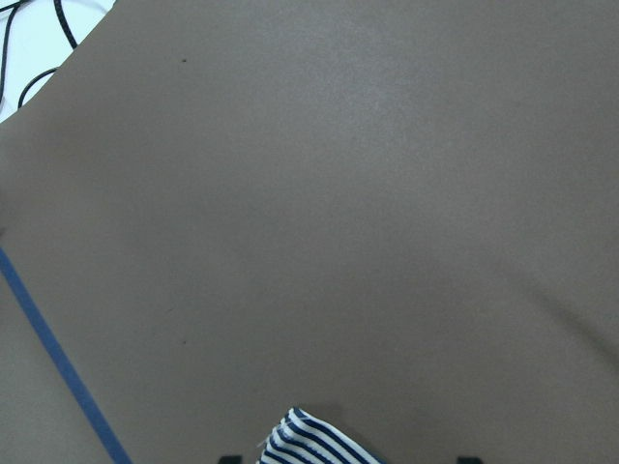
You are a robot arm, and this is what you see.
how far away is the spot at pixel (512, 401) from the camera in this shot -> About 8.0 inches
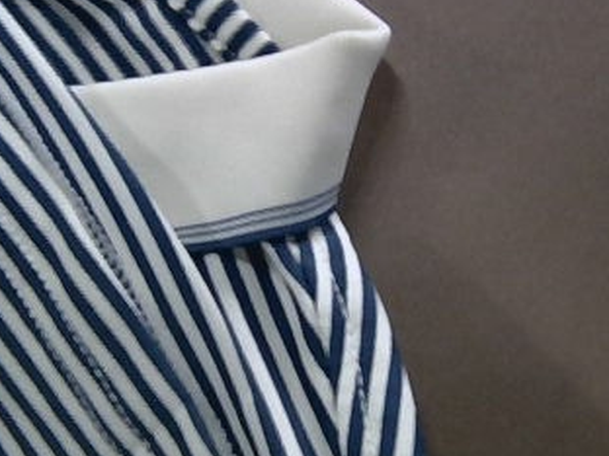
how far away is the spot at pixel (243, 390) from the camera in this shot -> About 7.4 inches
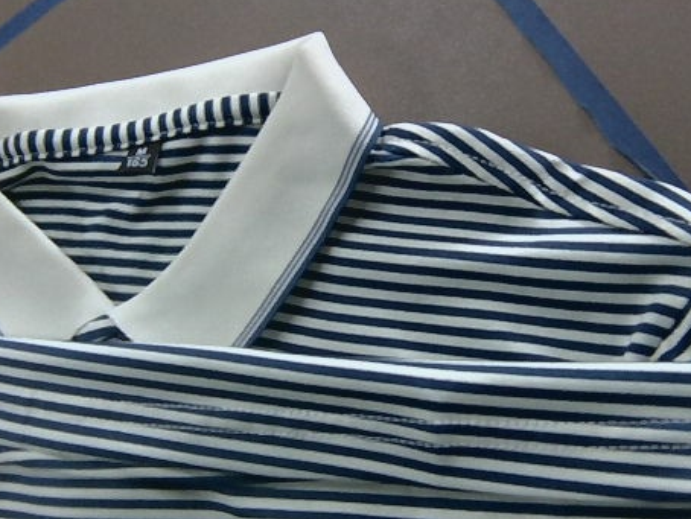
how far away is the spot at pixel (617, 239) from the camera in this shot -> About 8.3 inches
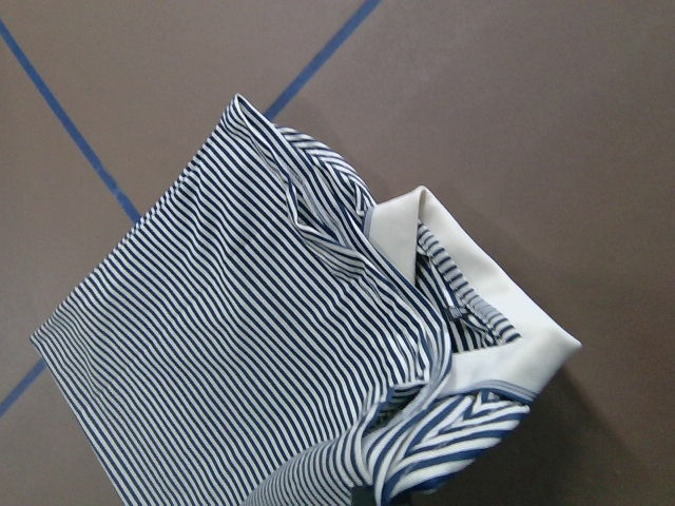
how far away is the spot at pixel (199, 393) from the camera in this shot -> About 14.7 inches
